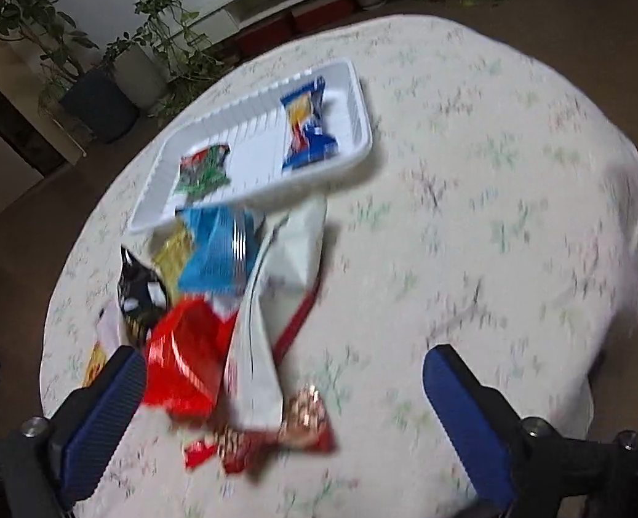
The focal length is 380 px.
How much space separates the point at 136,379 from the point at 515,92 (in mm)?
361

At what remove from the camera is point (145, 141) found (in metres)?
2.03

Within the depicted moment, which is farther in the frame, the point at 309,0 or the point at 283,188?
the point at 309,0

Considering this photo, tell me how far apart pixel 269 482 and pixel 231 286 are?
142 mm

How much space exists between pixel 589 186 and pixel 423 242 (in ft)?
0.43

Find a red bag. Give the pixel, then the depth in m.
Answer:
(187,351), 0.229 m

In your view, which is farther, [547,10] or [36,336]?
[36,336]

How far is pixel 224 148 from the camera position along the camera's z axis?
0.42m

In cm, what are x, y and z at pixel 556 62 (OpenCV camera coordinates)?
(81.7, -64.1, 95.8)

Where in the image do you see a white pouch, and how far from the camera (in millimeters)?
(277,293), 248 millimeters

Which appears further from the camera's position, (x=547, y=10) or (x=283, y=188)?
(x=547, y=10)

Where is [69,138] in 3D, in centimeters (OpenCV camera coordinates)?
(-204.8, -99.8, 251.2)

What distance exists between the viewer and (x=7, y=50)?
1.90 metres

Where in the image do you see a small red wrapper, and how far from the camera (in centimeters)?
(271, 440), 19.7 centimeters

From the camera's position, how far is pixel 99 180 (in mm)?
2081

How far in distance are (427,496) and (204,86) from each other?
2.21 meters

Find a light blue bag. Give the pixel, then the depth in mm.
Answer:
(218, 250), 274 mm

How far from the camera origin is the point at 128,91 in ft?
6.81

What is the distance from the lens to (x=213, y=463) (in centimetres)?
21.7

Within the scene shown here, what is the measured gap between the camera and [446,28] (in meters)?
0.40

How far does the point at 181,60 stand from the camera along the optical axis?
184.7cm
